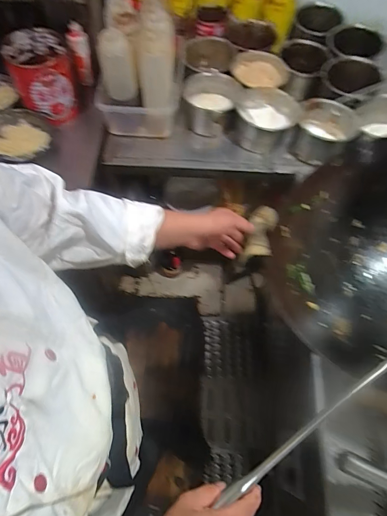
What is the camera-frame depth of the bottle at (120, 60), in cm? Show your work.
Edge pixels: (110, 27), (124, 102)
Real size across the view: about 18.1 cm
Size in the image = sqrt((124 - 110)^2 + (102 - 27)^2) = 76 px
Focal length: about 320 px
Distance from the camera = focal length * real size / size in the image = 320 * 18.1 / 76 = 76.2 cm
